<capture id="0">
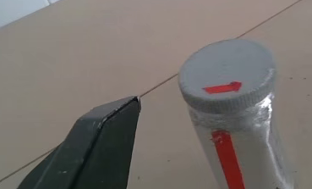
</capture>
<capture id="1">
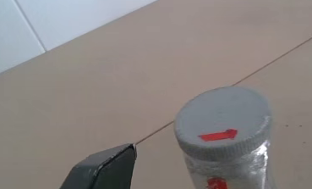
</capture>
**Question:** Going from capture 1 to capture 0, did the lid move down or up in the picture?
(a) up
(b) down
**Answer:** a

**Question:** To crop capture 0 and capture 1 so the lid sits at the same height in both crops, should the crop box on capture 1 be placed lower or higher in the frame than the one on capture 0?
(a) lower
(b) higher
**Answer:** a

